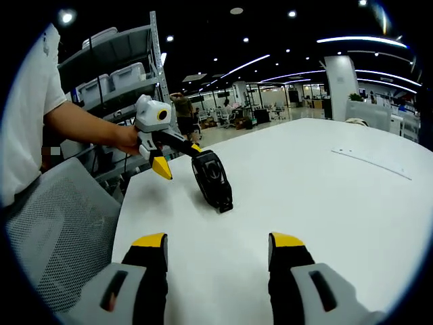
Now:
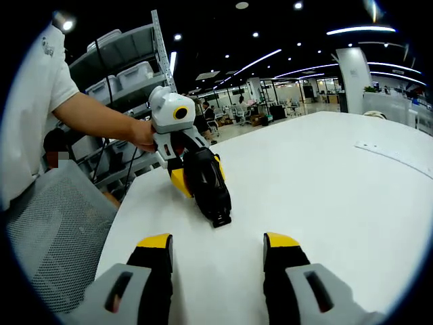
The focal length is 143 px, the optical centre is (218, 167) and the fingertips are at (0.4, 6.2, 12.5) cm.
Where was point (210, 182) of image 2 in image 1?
[218, 178]
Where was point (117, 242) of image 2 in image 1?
[124, 238]
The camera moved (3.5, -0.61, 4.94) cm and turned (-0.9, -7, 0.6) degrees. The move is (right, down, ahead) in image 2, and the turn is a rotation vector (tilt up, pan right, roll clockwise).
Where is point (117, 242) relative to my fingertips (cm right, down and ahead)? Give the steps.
Same point in image 1: (124, 238)
Lens distortion: too large to triangulate
Depth by eye: about 17.4 cm
Right of the camera: about -17.3 cm
Down from the camera: about 12.8 cm
Offset = (right, down, depth) - fingertips = (-17.3, 12.8, 17.4) - (0.4, 6.2, 12.5) = (-17.7, 6.6, 4.9) cm
Between the fingers? no
